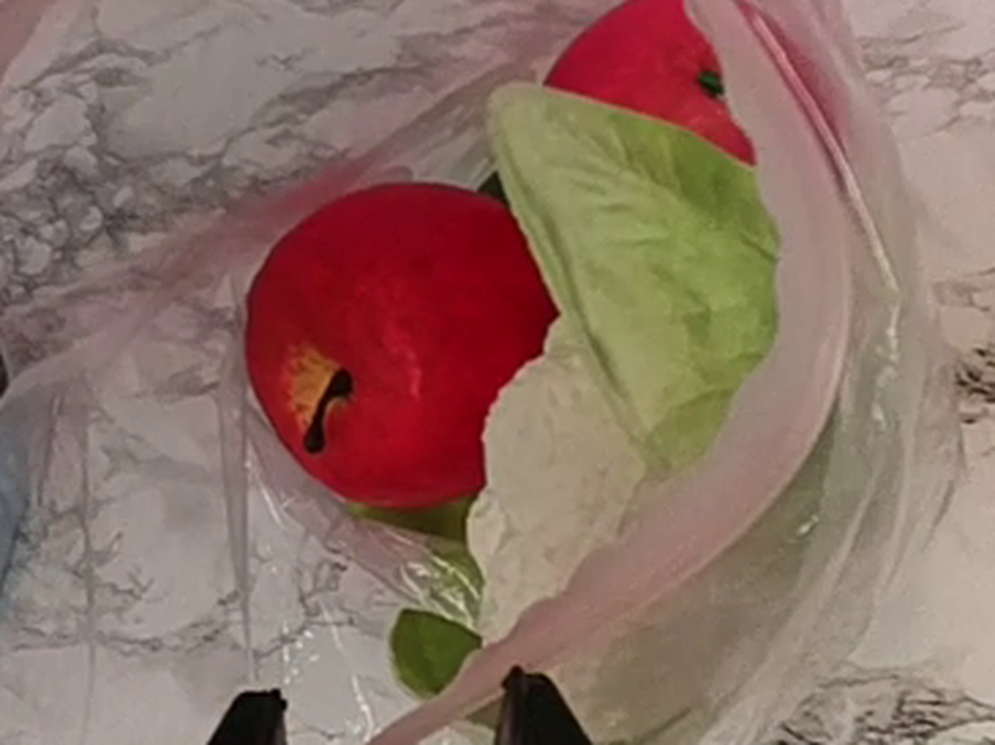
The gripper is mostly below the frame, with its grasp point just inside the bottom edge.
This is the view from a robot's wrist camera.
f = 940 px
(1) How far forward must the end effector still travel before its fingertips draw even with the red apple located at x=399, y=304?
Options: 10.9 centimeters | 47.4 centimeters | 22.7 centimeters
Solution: 10.9 centimeters
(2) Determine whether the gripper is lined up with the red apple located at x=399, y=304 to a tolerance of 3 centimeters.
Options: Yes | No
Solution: Yes
